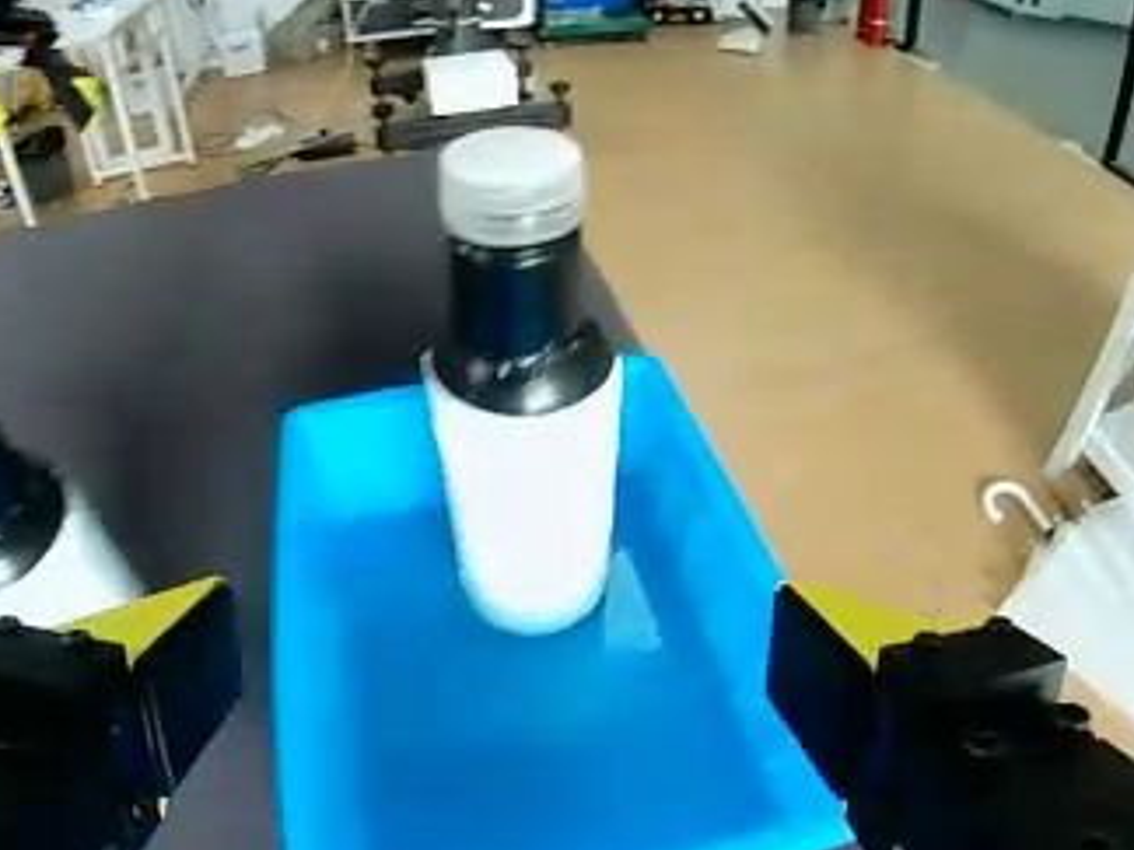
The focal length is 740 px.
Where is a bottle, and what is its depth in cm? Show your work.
Position in the image: (519, 376)
Opposite edges: (425, 381), (621, 381)
Apparent size = 621 - 425 = 196 px
Actual size ≈ 6.1 cm
Distance = focal length · actual size / apparent size = 740 · 6.1 / 196 = 23.0 cm
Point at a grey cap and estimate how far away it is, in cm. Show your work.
Position in the image: (512, 183)
Opposite edges: (439, 187), (582, 187)
Apparent size = 582 - 439 = 143 px
Actual size ≈ 3.8 cm
Distance = focal length · actual size / apparent size = 740 · 3.8 / 143 = 19.7 cm
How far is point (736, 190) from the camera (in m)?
2.294
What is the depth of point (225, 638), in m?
0.096
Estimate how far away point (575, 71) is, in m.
3.239
